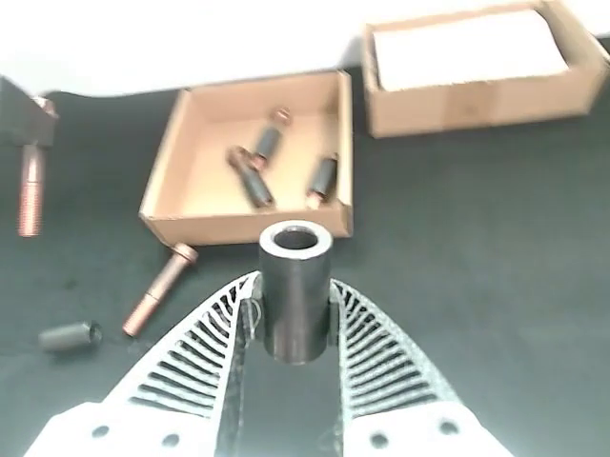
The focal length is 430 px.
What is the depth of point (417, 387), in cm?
9.0
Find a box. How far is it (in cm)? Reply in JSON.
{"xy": [239, 228], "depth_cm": 32.3}
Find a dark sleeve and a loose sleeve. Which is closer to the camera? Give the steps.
Dark sleeve: at (296, 305), depth ≈ 11.9 cm
Loose sleeve: at (70, 335), depth ≈ 30.1 cm
Compare the depths: 11.9 < 30.1
Closer: dark sleeve
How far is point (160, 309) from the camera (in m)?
0.322
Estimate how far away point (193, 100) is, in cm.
41.6
